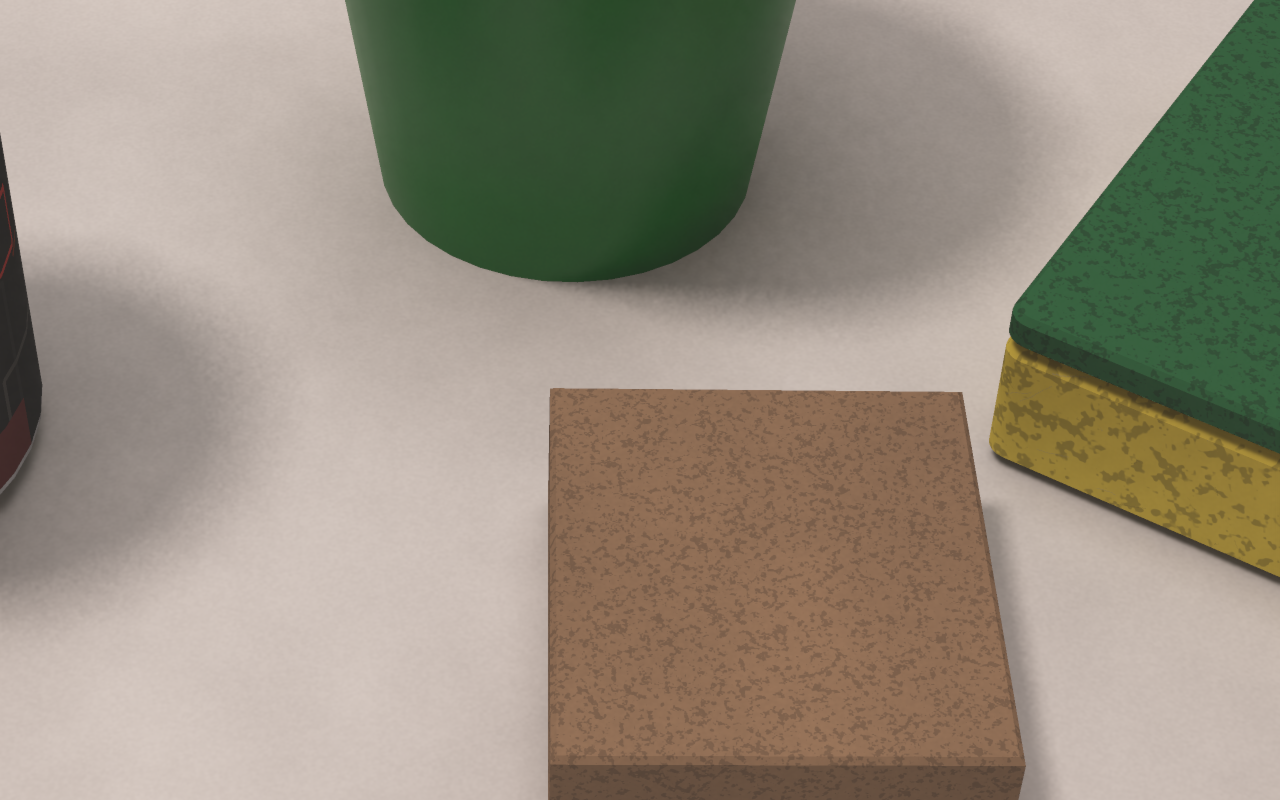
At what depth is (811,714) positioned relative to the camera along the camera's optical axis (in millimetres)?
330

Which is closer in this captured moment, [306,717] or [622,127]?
[306,717]

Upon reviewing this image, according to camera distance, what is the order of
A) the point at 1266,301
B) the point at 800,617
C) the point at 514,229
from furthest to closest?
the point at 514,229, the point at 1266,301, the point at 800,617

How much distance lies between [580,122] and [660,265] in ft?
0.131

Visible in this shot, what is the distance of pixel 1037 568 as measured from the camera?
0.384 m

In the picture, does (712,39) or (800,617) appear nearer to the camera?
(800,617)

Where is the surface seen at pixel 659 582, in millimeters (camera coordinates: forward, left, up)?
(346, -3, -24)

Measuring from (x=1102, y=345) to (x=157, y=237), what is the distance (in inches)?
6.27

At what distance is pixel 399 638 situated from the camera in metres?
0.369

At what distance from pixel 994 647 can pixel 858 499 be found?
31mm

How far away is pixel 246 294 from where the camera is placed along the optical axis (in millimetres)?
422

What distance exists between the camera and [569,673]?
333 millimetres

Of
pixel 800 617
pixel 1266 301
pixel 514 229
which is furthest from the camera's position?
pixel 514 229

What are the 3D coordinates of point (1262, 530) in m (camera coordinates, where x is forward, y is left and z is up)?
(0.378, -0.091, -0.019)

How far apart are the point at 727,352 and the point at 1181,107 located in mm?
84

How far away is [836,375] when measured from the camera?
413 mm

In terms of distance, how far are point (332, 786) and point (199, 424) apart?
74 mm

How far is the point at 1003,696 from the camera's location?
333mm

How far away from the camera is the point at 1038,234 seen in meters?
0.440

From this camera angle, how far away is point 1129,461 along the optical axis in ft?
1.260

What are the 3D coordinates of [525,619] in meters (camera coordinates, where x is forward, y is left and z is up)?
(0.373, 0.017, -0.032)

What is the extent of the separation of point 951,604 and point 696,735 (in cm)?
4.2

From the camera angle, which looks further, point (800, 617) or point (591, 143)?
point (591, 143)
